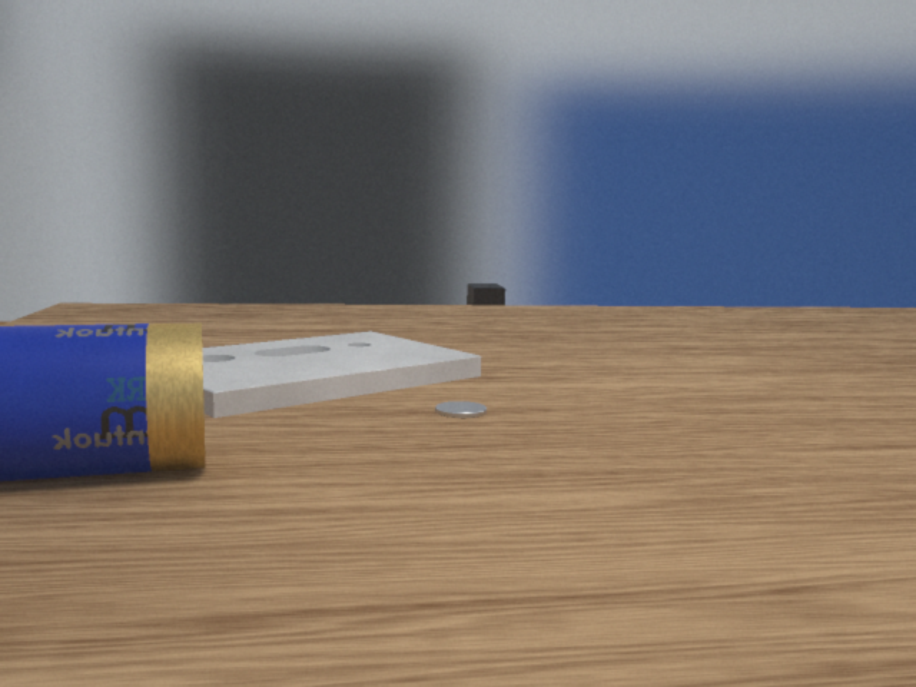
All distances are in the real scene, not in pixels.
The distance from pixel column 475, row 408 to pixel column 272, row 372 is 8.7 centimeters.
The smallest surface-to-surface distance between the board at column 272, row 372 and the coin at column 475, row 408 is 3.7 centimeters.
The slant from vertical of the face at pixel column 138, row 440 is 20°.
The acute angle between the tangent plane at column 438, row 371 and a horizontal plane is 90°.
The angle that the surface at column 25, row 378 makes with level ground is 60°.
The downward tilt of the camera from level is 9°.
